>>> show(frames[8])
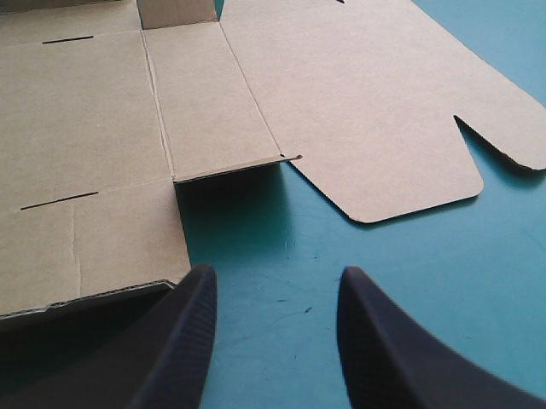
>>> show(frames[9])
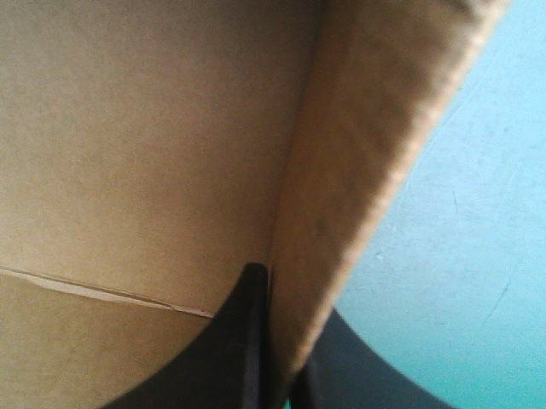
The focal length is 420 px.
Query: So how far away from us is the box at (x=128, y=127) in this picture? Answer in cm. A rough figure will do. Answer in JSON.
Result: {"estimate_cm": 19}
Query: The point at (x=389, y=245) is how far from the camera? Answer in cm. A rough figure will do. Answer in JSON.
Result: {"estimate_cm": 21}
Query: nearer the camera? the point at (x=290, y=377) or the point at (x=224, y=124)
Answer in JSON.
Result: {"estimate": "point at (x=290, y=377)"}
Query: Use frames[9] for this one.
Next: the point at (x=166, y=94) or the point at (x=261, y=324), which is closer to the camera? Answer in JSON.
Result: {"estimate": "point at (x=261, y=324)"}
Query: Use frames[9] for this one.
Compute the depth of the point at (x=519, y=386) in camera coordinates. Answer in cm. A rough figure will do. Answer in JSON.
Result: {"estimate_cm": 22}
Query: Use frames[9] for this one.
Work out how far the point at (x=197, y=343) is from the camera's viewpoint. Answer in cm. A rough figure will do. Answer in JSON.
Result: {"estimate_cm": 8}
